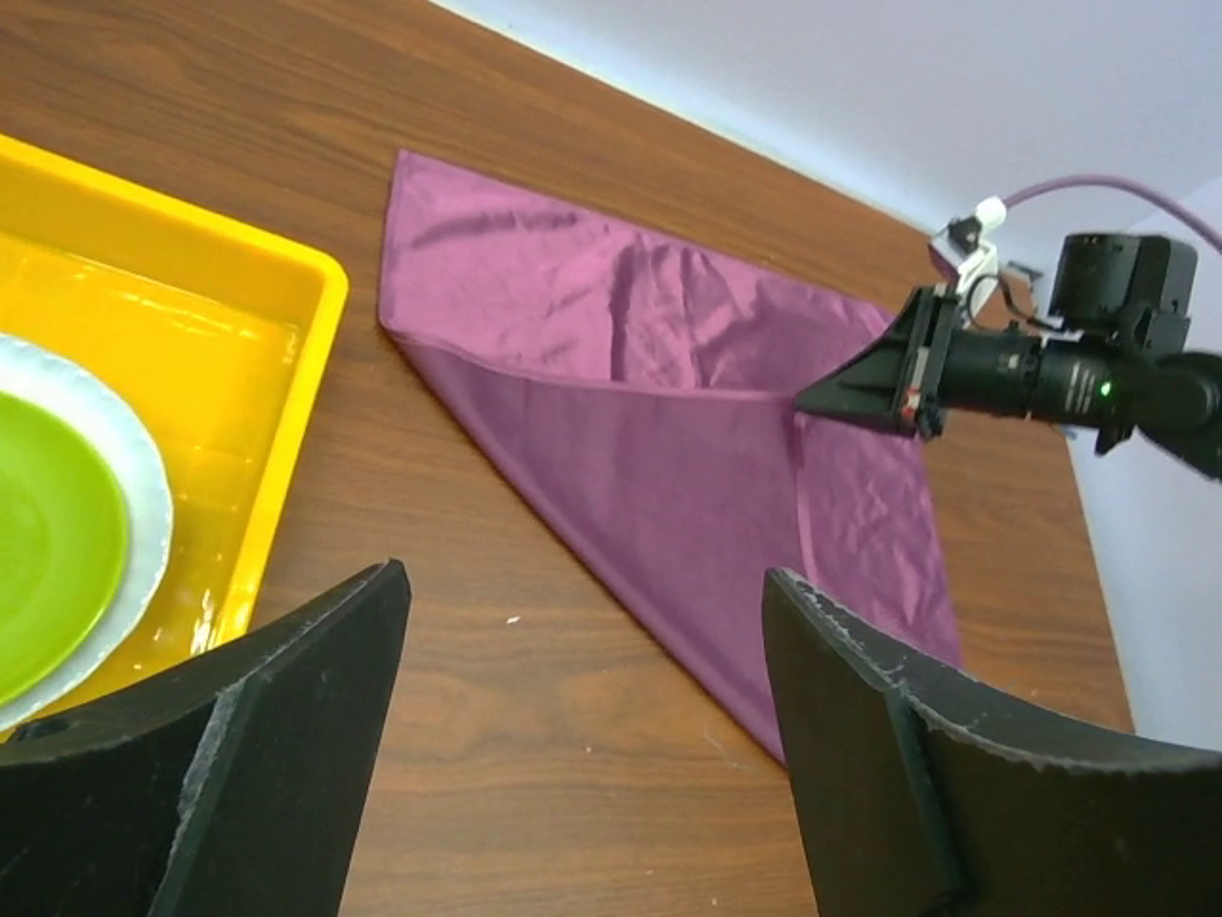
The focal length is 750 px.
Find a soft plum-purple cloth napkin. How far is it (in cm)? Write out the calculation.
Location: (621, 363)
Endpoints: (490, 178), (941, 658)
Apparent span = √((941 − 490)² + (658 − 178)²) = 659 px
Actual span ≈ 52.0 cm
Depth = focal length × actual span ÷ apparent span = 750 × 52.0 ÷ 659 = 59.2 cm
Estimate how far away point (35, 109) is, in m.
0.408
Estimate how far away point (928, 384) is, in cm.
49.1
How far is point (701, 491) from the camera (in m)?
0.545
